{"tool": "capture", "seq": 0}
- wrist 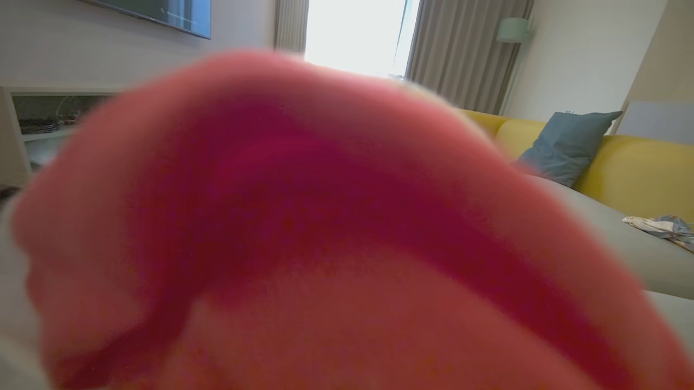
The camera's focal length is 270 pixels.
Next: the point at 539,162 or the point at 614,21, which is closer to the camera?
The point at 539,162
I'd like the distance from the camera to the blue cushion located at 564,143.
1.36 meters
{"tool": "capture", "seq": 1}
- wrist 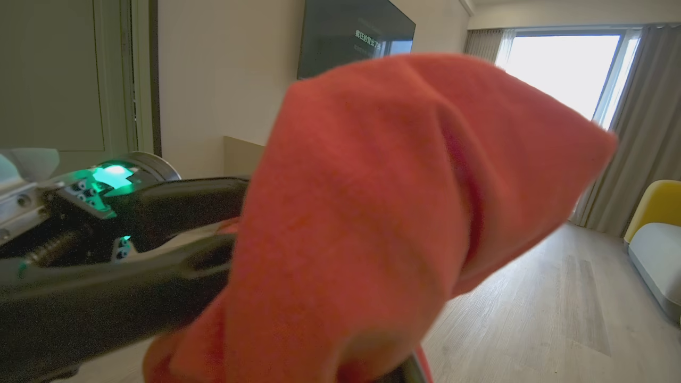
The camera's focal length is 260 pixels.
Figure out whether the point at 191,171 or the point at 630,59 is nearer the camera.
The point at 191,171
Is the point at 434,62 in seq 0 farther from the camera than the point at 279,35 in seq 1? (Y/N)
Y
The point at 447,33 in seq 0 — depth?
3.13 meters
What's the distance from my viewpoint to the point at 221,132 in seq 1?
1.39 meters
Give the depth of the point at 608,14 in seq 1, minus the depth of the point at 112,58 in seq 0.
0.99 meters
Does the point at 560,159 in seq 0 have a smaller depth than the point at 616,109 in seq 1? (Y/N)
Y
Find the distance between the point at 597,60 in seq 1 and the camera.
2.59 meters
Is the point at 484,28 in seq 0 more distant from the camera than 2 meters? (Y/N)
Y
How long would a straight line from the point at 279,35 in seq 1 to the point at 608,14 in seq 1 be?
3.16 meters
